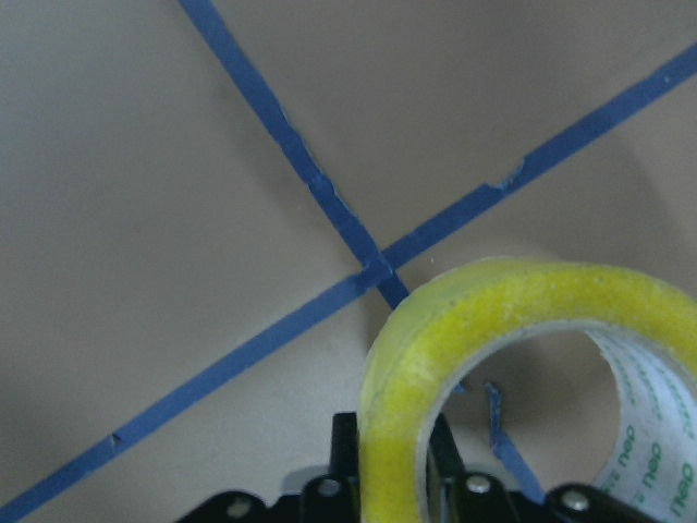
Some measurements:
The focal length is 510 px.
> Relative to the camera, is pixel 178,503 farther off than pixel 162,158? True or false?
true
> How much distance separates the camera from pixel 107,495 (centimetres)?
Close to 23.0 cm.
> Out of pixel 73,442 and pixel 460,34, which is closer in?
It looks like pixel 460,34 is nearer.
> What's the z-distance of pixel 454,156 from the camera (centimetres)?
Roughly 19.9 cm from the viewpoint.
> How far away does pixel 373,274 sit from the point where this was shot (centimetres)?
Close to 20.8 cm.
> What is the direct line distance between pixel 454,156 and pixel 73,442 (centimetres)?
Approximately 20.6 cm.
